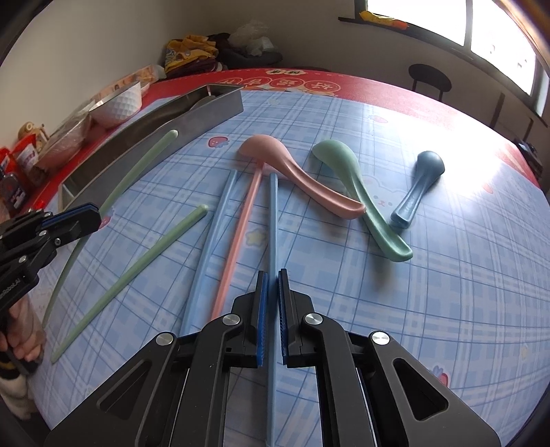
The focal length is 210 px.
ok so the blue chopstick at column 273, row 213 and the spot at column 287, row 123, which one is further away from the camera in this shot
(A) the spot at column 287, row 123
(B) the blue chopstick at column 273, row 213
(A)
How far into the scene is the spot at column 348, row 106, counting from the camera?
(A) 36 mm
(B) 138 mm
(C) 272 mm
(D) 70 mm
(C)
In this image, is the spot at column 229, row 138 over 440 mm away from the camera?
(A) Yes
(B) No
(B)
How far does the camera sit from the spot at column 179, row 138?
(A) 222 mm
(B) 394 mm
(A)
How far away does the spot at column 261, row 209 sit from the point where this was shot?
(A) 79 mm
(B) 164 mm
(C) 38 mm
(D) 340 mm
(B)
